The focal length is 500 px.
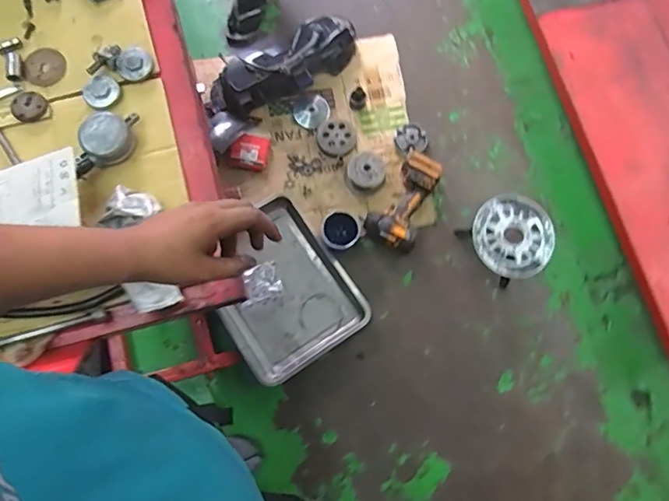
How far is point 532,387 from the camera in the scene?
1.36 meters

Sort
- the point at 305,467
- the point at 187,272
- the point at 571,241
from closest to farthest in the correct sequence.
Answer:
the point at 187,272
the point at 305,467
the point at 571,241

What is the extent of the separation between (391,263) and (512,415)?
521 mm

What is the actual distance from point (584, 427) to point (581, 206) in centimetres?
62.6

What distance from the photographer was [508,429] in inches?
52.44

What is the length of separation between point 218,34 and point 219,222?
4.218 ft

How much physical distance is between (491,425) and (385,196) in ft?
2.30

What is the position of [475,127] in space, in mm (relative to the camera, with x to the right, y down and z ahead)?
(438, -383, 1557)

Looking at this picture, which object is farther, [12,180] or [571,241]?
[571,241]

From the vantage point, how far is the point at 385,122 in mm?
1538

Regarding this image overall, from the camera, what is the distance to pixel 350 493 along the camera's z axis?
50.61 inches

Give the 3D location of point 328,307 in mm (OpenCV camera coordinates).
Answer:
(-17, 158, 1386)

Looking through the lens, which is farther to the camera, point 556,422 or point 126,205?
point 556,422

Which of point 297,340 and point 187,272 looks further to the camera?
point 297,340

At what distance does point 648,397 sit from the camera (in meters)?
1.36

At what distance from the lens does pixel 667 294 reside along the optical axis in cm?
127.1

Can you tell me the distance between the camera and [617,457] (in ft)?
4.24

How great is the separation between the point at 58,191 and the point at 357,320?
0.87 meters

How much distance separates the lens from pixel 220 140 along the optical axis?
4.897ft

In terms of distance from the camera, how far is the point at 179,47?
81.1cm

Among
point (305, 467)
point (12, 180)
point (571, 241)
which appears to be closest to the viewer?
point (12, 180)

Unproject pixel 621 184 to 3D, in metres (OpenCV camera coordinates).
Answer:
(0.833, -0.191, 1.453)

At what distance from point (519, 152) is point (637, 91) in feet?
1.17
